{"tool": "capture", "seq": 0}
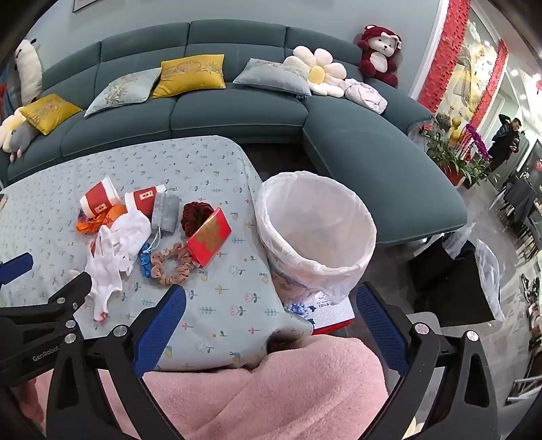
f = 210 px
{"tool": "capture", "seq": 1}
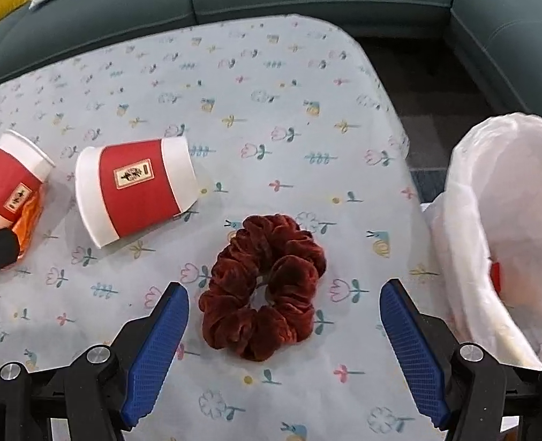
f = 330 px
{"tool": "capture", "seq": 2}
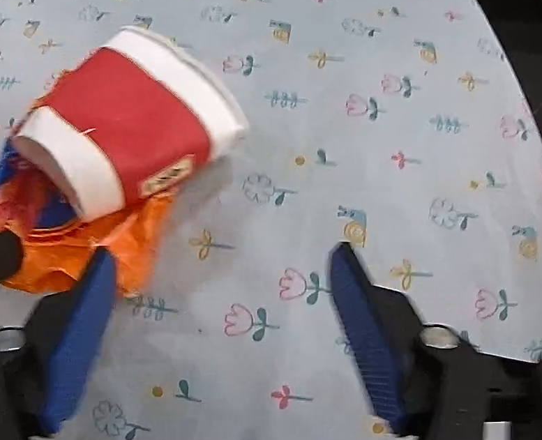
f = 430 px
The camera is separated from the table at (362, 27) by twenty-six centimetres.
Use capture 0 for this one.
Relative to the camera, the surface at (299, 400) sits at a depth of fifteen centimetres.
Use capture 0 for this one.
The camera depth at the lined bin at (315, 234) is fifty-eight centimetres.
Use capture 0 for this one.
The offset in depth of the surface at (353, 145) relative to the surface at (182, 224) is forty-one centimetres.
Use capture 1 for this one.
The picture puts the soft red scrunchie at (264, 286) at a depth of twenty centimetres.
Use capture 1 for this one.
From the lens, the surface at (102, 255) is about twenty-three centimetres away.
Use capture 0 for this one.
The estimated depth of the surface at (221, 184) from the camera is forty-five centimetres.
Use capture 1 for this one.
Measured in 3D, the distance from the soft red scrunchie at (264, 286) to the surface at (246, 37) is thirty centimetres.
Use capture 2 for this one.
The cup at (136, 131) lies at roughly seventeen centimetres from the camera.
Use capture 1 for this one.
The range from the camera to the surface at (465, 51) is sixty-seven centimetres.
